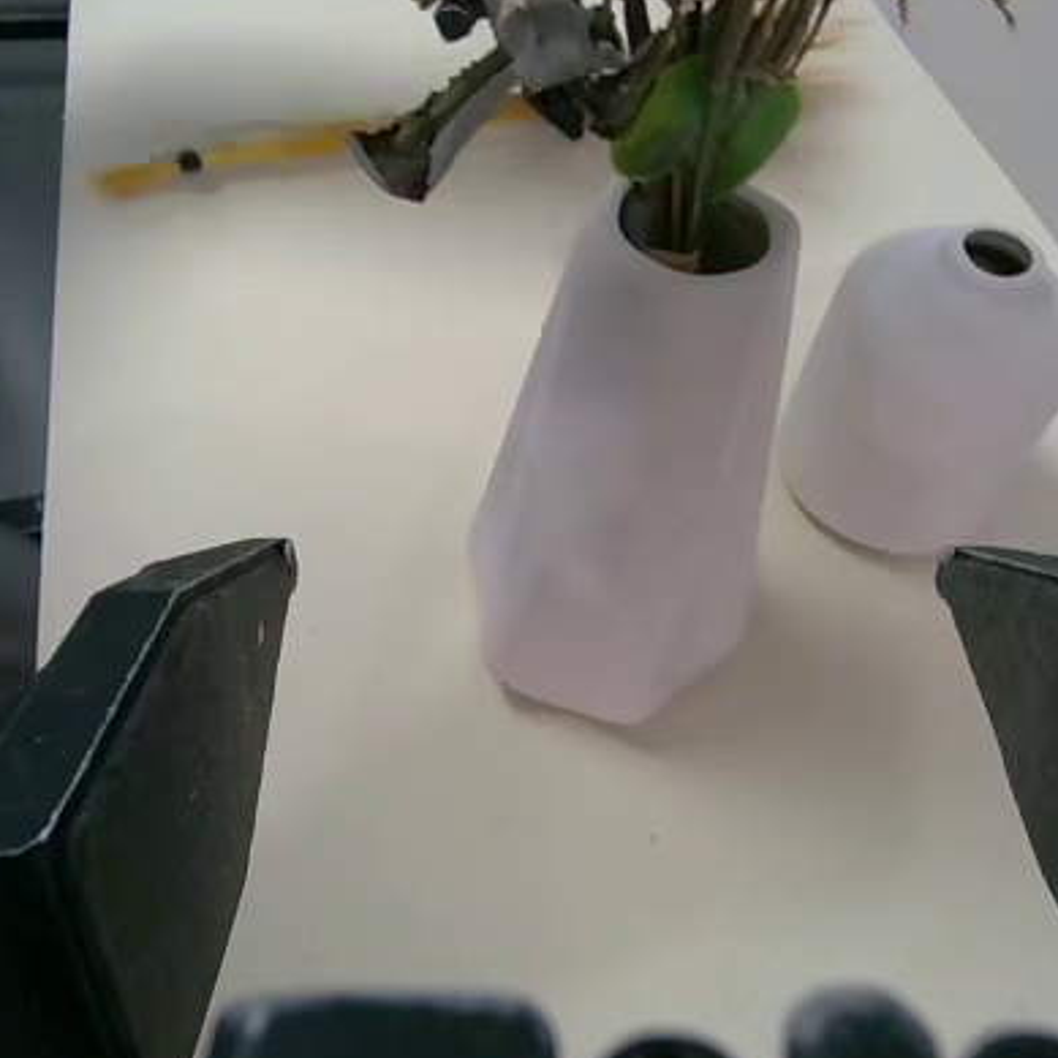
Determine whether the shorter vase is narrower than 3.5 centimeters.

no

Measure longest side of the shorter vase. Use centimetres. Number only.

10.1

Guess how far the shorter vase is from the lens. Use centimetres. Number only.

28.7

